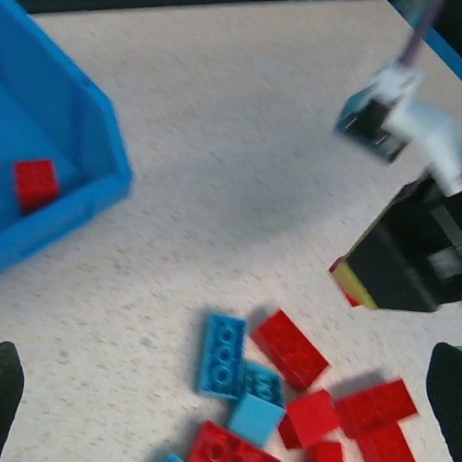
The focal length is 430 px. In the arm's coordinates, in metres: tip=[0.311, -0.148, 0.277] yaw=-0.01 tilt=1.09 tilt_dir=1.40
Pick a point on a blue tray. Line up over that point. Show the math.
Blue tray: at (104, 135)
Spot straight below the gripper: (119, 457)
Error right in the picture: about -0.049 m
Error up in the picture: about 0.219 m
Picture right, in the arm's axes = (cos(yaw), sin(yaw)) = (cos(-0.01), sin(-0.01)) = (1.000, -0.010)
Picture up, in the arm's axes = (-sin(yaw), cos(yaw)) = (0.010, 1.000)
Move = error right * picture right + error up * picture up = -0.049 * (1.000, -0.010) + 0.219 * (0.010, 1.000) = (-0.047, 0.219) m
Target = tip + move = (0.311, -0.148) + (-0.047, 0.219) = (0.264, 0.071) m
Distance to move = sqrt((-0.047)^2 + 0.219^2) = 0.224 m
Already lined up (within 0.02 m)? 0.224 >= 0.02, so no
